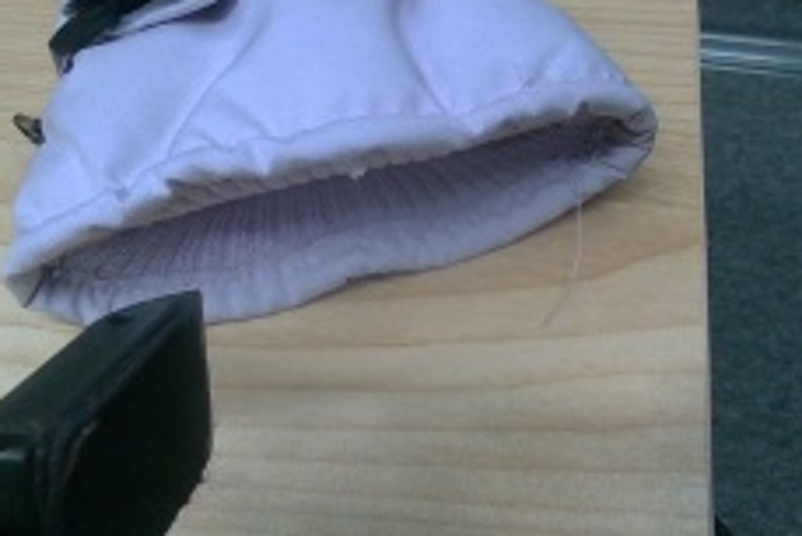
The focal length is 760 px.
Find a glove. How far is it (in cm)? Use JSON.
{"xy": [334, 113], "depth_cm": 12.1}
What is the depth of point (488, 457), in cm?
12.3
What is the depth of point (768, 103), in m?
1.143
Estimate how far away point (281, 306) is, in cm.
14.3
